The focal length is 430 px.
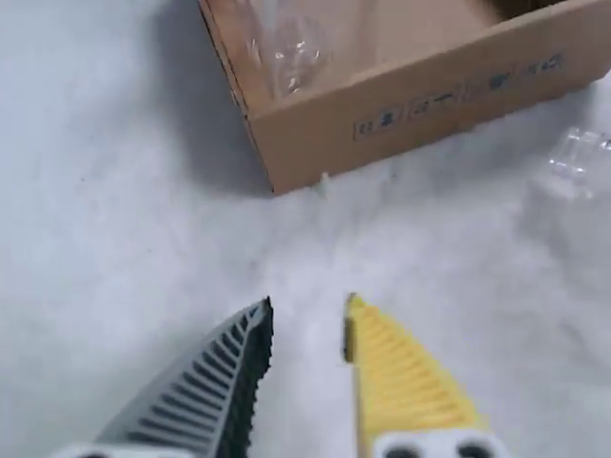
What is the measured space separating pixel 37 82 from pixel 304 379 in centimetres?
19.6

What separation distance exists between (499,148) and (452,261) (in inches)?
2.20

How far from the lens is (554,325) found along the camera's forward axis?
15.3 cm

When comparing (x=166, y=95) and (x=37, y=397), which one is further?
(x=166, y=95)

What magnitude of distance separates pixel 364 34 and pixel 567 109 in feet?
0.317

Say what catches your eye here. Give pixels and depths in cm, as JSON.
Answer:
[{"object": "bottle", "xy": [286, 49], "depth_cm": 20.6}]

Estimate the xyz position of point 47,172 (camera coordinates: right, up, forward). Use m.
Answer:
(-0.116, 0.026, 0.197)

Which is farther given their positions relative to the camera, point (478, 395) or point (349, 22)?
point (349, 22)

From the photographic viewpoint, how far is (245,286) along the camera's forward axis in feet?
0.552

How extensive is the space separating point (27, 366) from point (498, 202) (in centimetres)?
19.1

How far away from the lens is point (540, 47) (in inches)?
6.21

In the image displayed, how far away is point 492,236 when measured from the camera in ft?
0.551

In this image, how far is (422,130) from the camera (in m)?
0.177

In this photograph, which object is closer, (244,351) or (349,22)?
(244,351)

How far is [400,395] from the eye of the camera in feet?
0.289

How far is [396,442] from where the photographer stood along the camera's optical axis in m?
0.075

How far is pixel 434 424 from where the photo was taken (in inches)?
3.19

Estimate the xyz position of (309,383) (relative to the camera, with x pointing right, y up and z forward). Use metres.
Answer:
(0.002, -0.054, 0.152)
